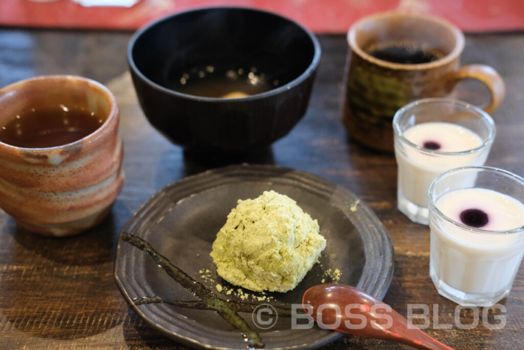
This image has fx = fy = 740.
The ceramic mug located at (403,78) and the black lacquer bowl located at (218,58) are 0.14 m apart.
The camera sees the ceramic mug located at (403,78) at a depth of 0.46 m.
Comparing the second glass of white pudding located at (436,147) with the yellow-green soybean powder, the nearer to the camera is the yellow-green soybean powder.
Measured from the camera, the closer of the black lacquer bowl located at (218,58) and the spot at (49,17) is the black lacquer bowl located at (218,58).
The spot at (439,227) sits 0.39 m from the camera.
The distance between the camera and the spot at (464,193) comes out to 0.41 m.
